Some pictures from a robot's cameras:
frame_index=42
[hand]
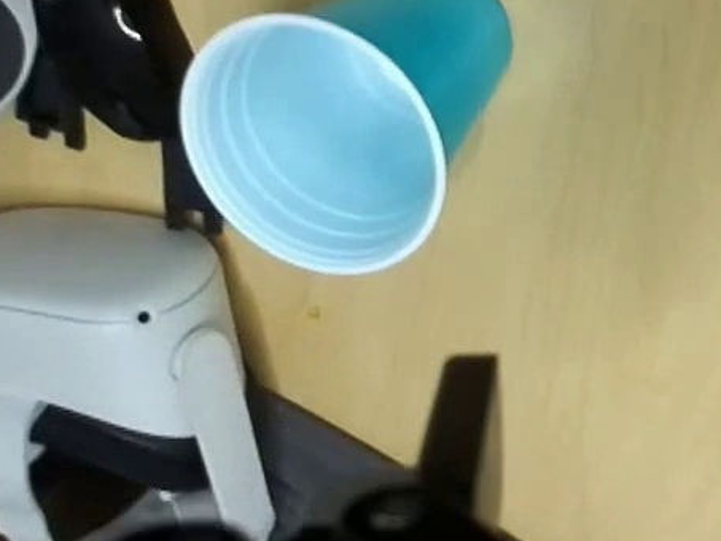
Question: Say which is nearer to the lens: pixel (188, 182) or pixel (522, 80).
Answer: Pixel (522, 80).

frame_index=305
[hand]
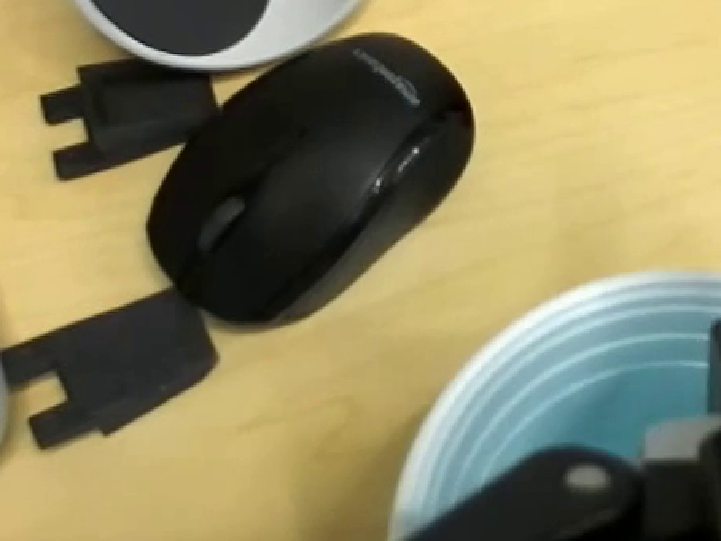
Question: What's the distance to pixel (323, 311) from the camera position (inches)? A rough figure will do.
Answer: 13 inches.

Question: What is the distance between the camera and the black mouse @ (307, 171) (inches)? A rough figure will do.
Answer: 12 inches.

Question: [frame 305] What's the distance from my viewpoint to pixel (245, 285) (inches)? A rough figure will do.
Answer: 12 inches.

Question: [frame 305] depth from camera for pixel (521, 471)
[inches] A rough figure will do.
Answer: 5 inches.

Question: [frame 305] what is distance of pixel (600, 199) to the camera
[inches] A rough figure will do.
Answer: 13 inches.

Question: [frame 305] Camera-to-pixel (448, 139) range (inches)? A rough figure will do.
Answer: 13 inches.

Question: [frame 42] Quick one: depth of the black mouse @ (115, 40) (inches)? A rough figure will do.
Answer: 21 inches.

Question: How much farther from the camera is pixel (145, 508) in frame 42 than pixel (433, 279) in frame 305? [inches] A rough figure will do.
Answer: 13 inches.

